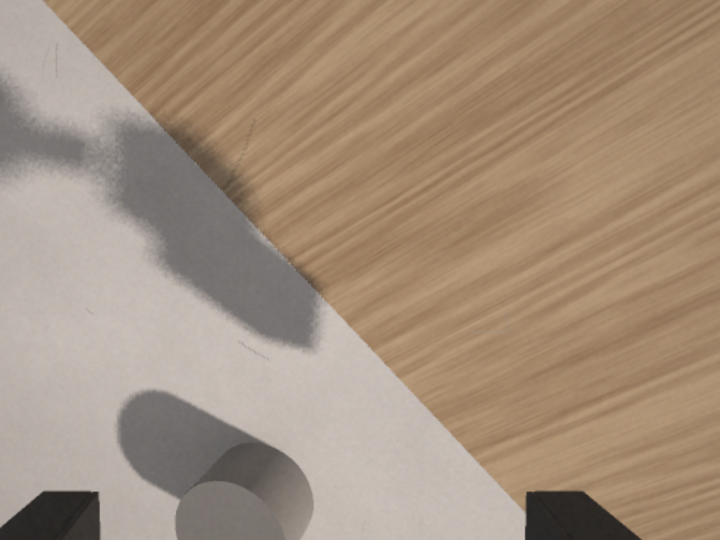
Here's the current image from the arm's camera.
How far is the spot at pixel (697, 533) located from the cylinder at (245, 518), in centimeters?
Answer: about 11.0 centimeters
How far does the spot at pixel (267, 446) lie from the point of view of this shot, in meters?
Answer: about 0.179 meters
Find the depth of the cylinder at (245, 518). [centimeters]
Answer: about 16.0 centimeters
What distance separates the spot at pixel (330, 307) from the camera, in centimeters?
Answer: about 16.6 centimeters
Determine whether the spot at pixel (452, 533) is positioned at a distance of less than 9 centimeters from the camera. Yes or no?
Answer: no
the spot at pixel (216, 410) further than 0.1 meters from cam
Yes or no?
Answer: yes
